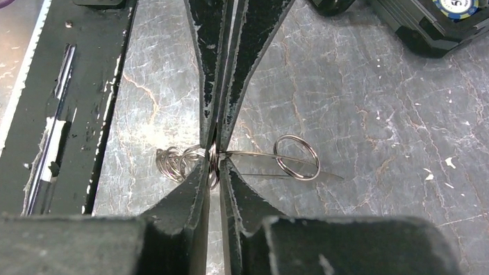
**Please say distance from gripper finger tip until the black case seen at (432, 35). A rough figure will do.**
The gap is 10 inches.

